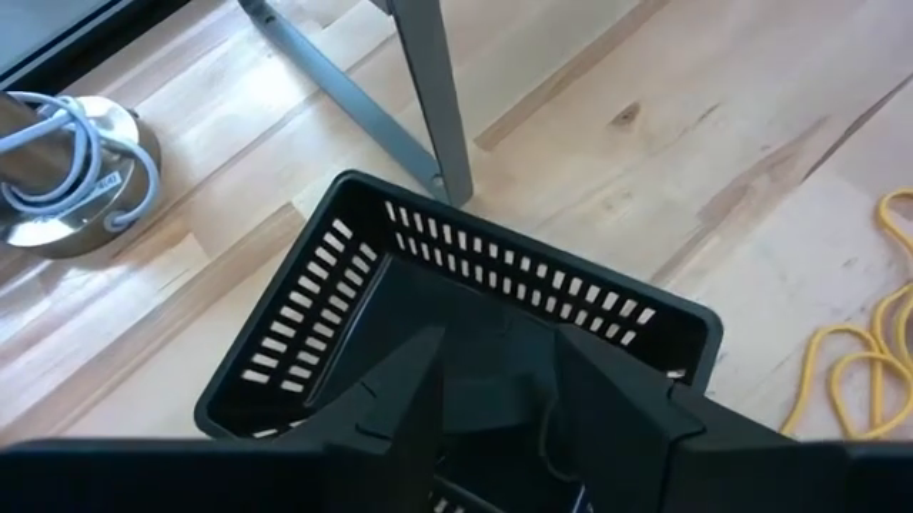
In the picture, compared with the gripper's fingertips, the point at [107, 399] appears lower.
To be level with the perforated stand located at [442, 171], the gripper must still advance 101 mm.
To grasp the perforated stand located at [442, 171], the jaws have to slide left.
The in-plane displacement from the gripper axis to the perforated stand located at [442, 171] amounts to 18 mm to the left and 24 mm up.
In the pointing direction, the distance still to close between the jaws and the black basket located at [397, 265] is 116 mm.
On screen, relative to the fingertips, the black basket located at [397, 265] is higher.
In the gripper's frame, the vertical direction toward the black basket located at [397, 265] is down.
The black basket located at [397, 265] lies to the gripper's left.
